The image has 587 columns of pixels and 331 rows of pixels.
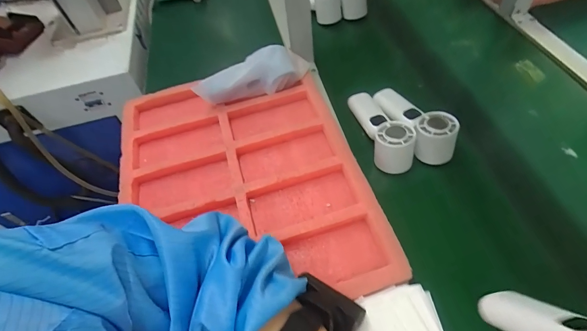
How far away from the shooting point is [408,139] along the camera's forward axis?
43.4cm

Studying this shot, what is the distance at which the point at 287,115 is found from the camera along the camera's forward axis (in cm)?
52.2

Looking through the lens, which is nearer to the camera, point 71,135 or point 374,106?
point 374,106

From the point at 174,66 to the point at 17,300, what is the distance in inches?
40.18

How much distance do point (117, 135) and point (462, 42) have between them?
866mm

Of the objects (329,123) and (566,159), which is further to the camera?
(566,159)

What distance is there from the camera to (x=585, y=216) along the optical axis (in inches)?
27.61

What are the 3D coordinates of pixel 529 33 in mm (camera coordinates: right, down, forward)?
(452, -253, 612)

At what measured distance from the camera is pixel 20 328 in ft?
0.54

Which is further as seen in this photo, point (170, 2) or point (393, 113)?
point (170, 2)

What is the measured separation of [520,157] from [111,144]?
3.165 feet

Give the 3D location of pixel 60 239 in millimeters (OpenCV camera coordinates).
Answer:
(-158, 50, 217)

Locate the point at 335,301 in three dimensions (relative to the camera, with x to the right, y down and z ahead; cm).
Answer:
(4.0, 13.0, 30.4)

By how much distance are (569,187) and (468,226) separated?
0.26 meters

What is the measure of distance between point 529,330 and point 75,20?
895 mm

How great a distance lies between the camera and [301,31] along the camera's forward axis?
1.08 metres

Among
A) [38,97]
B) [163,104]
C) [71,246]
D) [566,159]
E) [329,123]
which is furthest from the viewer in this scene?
[566,159]

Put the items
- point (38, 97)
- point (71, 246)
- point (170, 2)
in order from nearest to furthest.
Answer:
1. point (71, 246)
2. point (38, 97)
3. point (170, 2)

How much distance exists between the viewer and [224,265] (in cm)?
27.4

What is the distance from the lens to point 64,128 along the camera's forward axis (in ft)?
2.29

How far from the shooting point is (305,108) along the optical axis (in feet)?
1.71

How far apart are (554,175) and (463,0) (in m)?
0.45

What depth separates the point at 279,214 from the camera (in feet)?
1.38
